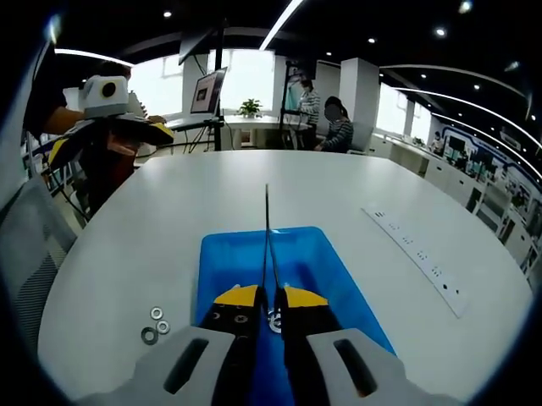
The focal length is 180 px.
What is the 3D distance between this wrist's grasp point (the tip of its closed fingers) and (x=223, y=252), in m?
0.070

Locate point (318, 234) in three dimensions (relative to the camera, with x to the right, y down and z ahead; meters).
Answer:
(0.048, 0.030, 0.181)

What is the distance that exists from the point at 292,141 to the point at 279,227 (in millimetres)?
2133

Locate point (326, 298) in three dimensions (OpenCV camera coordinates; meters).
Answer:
(0.054, 0.091, 0.155)

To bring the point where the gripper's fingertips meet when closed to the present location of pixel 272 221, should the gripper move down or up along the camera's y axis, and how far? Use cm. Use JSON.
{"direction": "up", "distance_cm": 3.8}

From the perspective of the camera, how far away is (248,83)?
3404 mm

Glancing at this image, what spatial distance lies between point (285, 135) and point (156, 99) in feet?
11.639

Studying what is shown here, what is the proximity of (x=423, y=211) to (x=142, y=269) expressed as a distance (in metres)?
0.590

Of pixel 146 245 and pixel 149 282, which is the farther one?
pixel 146 245

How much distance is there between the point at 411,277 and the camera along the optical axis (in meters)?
0.179

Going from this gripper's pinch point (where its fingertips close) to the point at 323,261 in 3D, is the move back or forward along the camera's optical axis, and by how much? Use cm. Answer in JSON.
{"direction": "forward", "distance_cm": 4.3}

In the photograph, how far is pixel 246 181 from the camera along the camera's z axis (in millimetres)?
410

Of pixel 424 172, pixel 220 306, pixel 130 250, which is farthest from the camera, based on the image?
pixel 424 172

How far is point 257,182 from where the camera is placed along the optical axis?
406 mm

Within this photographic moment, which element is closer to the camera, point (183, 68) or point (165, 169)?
point (165, 169)

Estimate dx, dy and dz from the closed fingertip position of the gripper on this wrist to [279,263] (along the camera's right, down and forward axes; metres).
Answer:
(0.005, 0.004, 0.071)

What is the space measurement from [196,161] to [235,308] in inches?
21.40

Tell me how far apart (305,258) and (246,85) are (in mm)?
4350

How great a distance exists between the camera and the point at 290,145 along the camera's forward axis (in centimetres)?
224.7

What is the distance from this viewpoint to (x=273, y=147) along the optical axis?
266.8 cm

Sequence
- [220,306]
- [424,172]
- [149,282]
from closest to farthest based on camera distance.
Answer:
[220,306]
[149,282]
[424,172]

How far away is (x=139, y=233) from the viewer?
222 mm

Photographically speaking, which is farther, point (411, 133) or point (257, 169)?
point (411, 133)

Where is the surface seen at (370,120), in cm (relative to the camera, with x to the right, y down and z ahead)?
(230.7, -201.9, 339.8)

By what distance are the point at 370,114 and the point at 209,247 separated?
177.32 inches

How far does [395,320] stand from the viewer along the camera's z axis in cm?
13.0

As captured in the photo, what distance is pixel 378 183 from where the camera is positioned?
475mm
